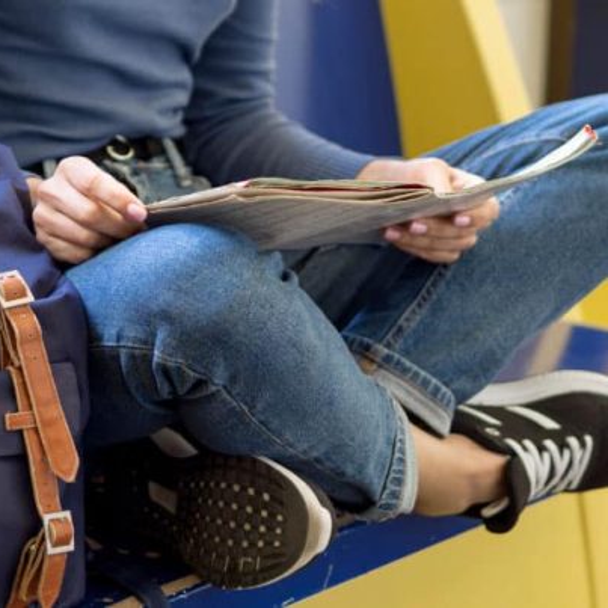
Q1. The black sneaker located at (218, 510) — how wide is it in reality? I need it in m. Tell me briefly.
A1. Measured across, the black sneaker located at (218, 510) comes to 0.10m.

Q2. What's the physical length of the folded newspaper located at (338, 204)? I need it in m. Tell me briefly.
A2. The actual length of the folded newspaper located at (338, 204) is close to 0.36m.

Q3. What's the distance from my viewpoint to the folded newspaper located at (338, 204)? I need it in m. Tell me briefly.
A3. Along the camera's viewing axis, the folded newspaper located at (338, 204) is 1.38m out.

